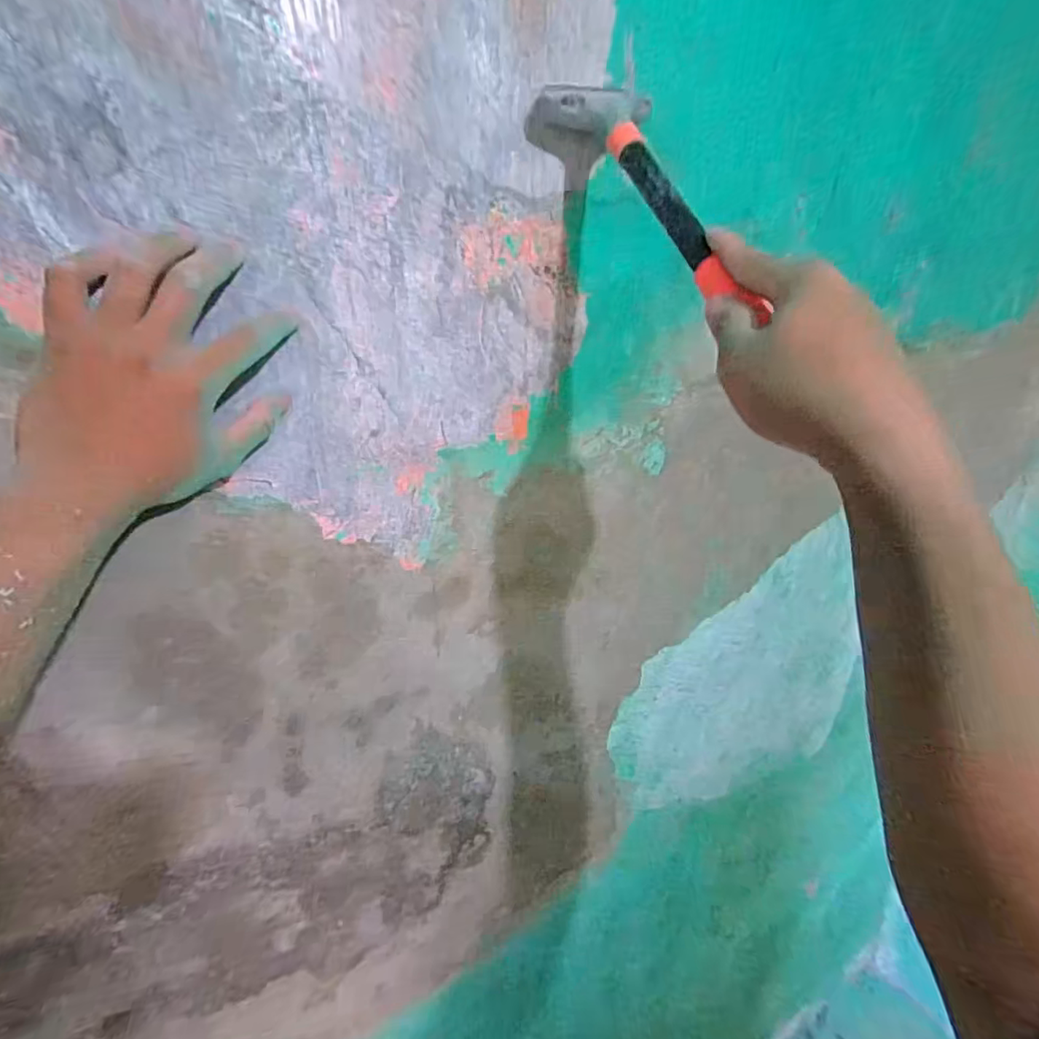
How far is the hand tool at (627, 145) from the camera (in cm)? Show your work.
Edges: (534, 98), (773, 310)
True span across the line of sight ≈ 21.2 cm
Apparent span = sqrt((773 - 534)^2 + (310 - 98)^2) = 319 px
Focal length ≈ 550 px
Depth = focal length * true span / apparent span = 550 * 21.2 / 319 = 36.6 cm
